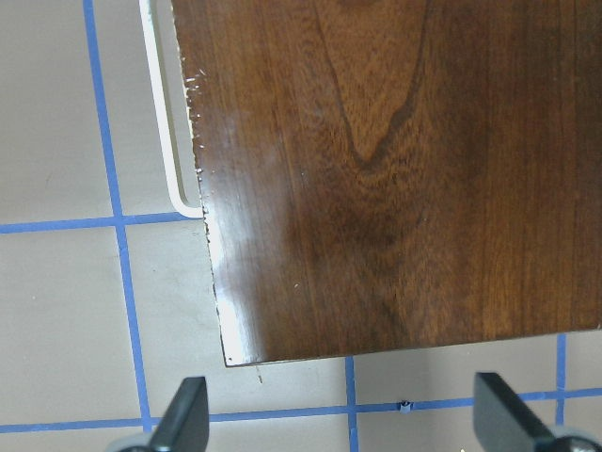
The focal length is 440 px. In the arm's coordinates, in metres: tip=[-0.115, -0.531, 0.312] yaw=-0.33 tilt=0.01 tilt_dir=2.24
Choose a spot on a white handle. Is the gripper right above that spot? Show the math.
White handle: pixel (149, 21)
Where the gripper would land: (326, 302)
Error right in the image: about -0.116 m
Error up in the image: about 0.184 m
Image right, in the arm's axes = (cos(yaw), sin(yaw)) = (cos(-0.33), sin(-0.33)) = (0.946, -0.324)
Image up, in the arm's axes = (-sin(yaw), cos(yaw)) = (0.324, 0.946)
Move = error right * image right + error up * image up = -0.116 * (0.946, -0.324) + 0.184 * (0.324, 0.946) = (-0.050, 0.212) m
Target = tip + move = (-0.115, -0.531) + (-0.050, 0.212) = (-0.165, -0.319) m
Distance to move = sqrt((-0.050)^2 + 0.212^2) = 0.218 m
Lined up (within 0.02 m)? 0.218 >= 0.02, so no
